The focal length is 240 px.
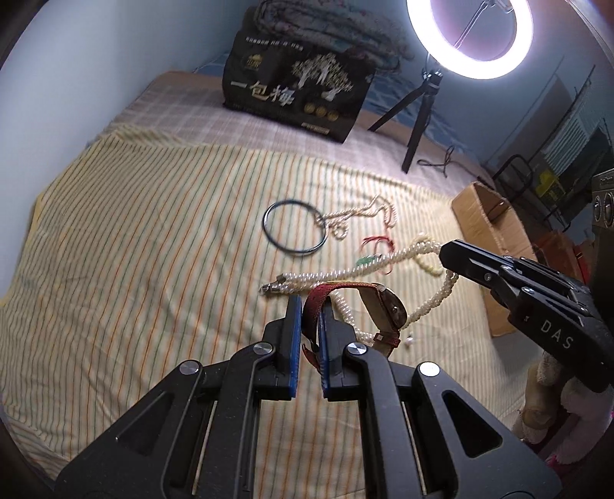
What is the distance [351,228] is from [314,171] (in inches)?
3.79

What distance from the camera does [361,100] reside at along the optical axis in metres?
0.318

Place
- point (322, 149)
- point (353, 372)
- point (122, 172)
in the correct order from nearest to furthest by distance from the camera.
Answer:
point (353, 372), point (122, 172), point (322, 149)

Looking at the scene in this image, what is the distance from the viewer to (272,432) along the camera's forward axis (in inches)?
5.56

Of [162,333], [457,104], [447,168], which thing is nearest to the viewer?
[162,333]

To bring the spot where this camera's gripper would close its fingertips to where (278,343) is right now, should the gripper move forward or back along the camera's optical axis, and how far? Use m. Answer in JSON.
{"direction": "back", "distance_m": 0.048}

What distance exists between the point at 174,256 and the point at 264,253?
3.44 inches

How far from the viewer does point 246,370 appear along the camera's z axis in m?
0.067

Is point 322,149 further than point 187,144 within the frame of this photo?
Yes

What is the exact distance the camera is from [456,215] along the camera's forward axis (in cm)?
36.2

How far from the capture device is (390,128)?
49.1 centimetres

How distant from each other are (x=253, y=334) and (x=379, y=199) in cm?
24.0

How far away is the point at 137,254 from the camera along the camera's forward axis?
18.2 centimetres

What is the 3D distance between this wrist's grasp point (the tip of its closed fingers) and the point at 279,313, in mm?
77

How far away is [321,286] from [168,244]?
16.1cm

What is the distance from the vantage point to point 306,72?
0.981 ft

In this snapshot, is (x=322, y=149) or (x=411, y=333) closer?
(x=411, y=333)

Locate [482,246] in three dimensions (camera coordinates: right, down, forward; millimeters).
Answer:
(266, 7, 289)

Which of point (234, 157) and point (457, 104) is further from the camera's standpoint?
point (457, 104)

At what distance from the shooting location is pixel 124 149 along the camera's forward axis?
0.233m

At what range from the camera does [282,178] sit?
28.4 cm

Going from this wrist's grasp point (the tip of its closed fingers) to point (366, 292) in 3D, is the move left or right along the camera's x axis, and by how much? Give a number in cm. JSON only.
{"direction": "right", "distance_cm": 3.3}

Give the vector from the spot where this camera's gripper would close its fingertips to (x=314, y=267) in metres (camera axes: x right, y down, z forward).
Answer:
(0.007, -0.009, 0.102)

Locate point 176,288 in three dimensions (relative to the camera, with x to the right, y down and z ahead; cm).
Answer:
(-11.3, 4.1, 17.9)

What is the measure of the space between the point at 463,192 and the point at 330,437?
1.337 ft

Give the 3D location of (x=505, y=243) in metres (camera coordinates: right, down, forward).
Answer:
(0.419, 0.004, 0.369)

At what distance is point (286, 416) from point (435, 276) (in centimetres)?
23.7
